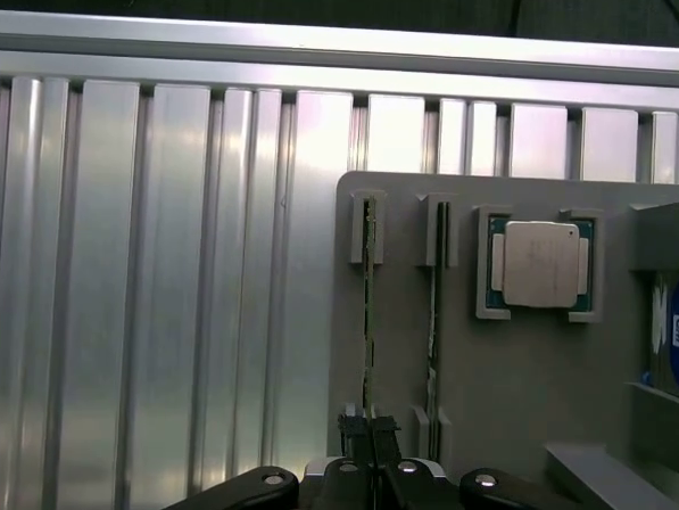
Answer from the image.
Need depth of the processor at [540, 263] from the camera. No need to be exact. 22 cm
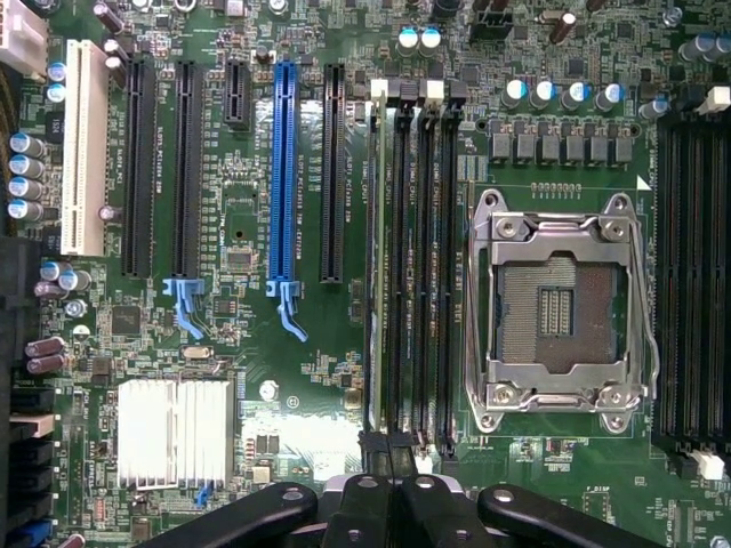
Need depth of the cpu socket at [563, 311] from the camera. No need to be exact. 19 cm
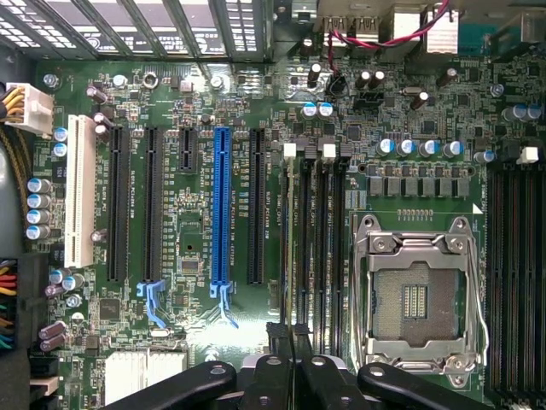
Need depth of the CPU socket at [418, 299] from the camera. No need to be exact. 20 cm
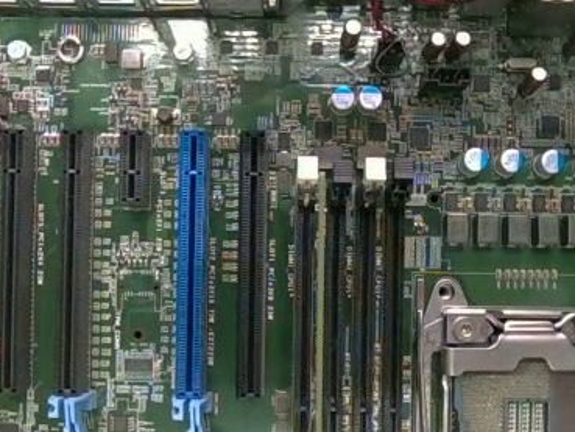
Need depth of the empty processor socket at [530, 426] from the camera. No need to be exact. 21 cm
